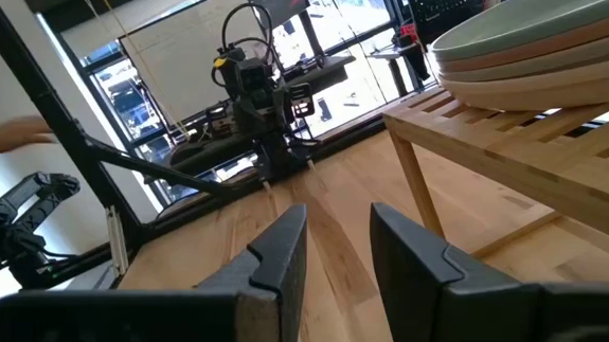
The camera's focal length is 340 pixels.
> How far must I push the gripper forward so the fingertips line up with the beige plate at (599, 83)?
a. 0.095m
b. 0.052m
b
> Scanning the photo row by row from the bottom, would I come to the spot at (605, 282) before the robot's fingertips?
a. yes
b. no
a
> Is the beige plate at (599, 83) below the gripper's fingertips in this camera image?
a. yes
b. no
b
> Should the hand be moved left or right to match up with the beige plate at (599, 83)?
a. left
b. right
b
